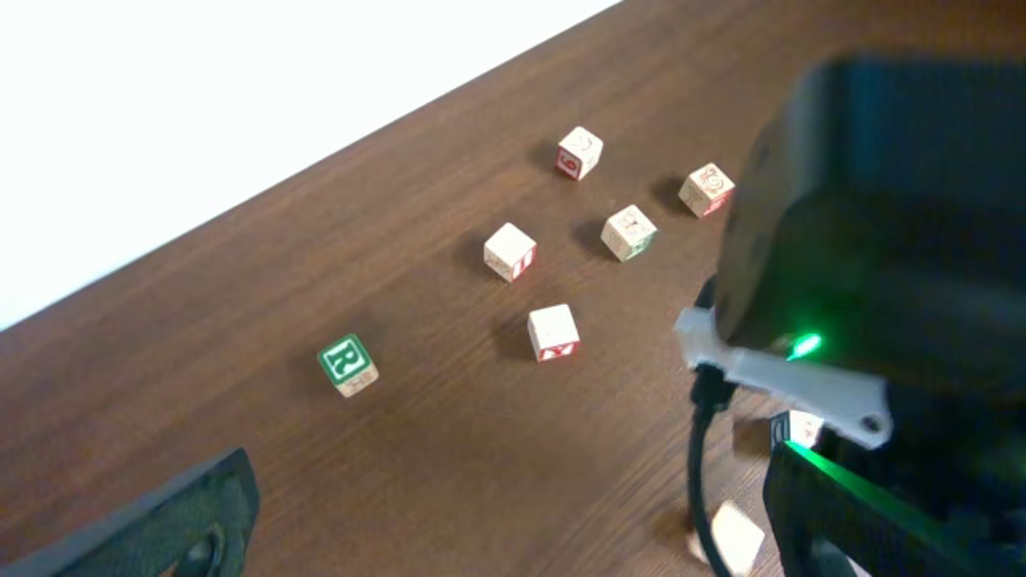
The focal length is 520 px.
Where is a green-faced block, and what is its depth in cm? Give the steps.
Position in the image: (347, 363)
Endpoints: (334, 343), (362, 388)
Span in the image = sqrt((362 - 334)**2 + (388 - 343)**2) = 53 px
Actual span ~ 4.0 cm
Distance from the camera = focal length * actual span / span in the image = 520 * 4.0 / 53 = 39.2 cm
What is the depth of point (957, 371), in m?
0.11
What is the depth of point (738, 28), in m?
0.60
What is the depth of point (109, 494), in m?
0.35
